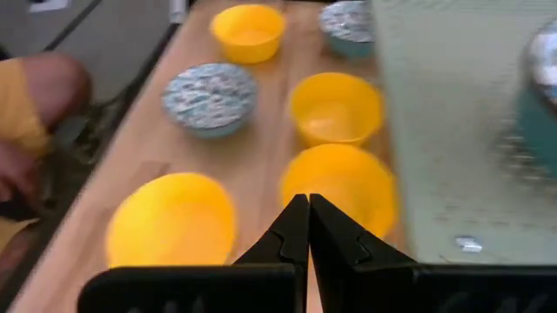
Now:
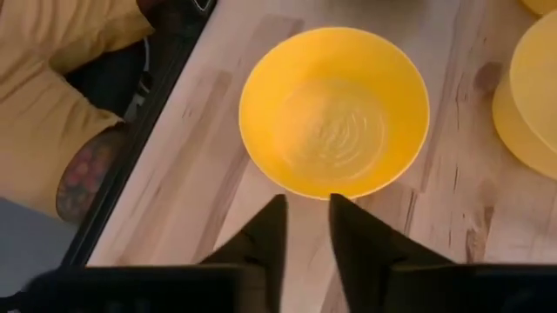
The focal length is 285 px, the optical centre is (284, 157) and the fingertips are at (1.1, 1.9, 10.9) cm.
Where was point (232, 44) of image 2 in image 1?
[114, 186]
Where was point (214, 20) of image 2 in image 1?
[100, 168]
